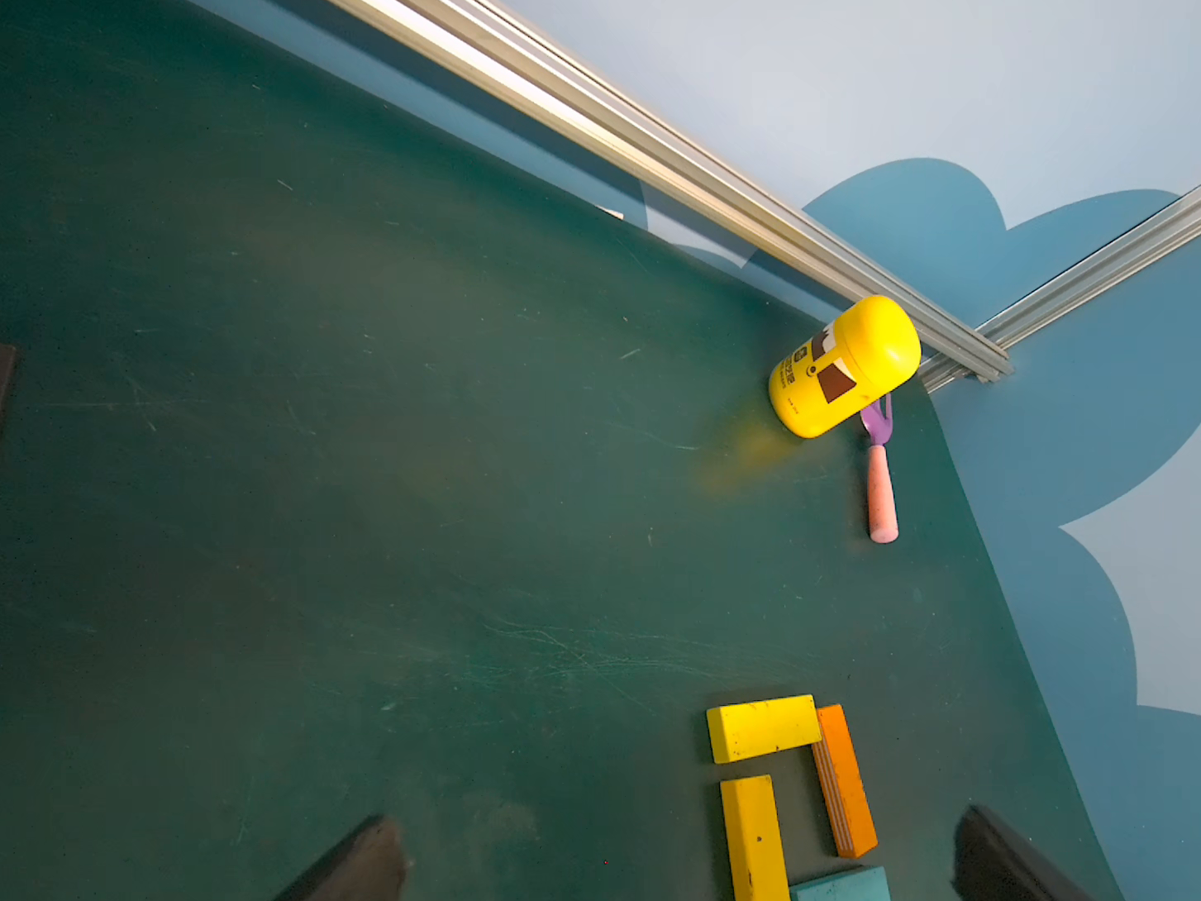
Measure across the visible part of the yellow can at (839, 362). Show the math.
Actual size ≈ 6.5 cm
Endpoints: (819, 333), (869, 403)
Size in pixels = √((869 - 819)² + (403 - 333)²) = 86 px
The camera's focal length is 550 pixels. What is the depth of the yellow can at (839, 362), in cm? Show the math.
Distance from the camera = focal length · actual size / size in pixels = 550 · 6.5 / 86 = 41.6 cm
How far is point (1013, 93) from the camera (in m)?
0.43
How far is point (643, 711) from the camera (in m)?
0.30
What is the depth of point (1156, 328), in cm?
60.9
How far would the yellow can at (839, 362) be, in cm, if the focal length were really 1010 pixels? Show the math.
Distance from the camera = focal length · actual size / size in pixels = 1010 · 6.5 / 86 = 76.3 cm
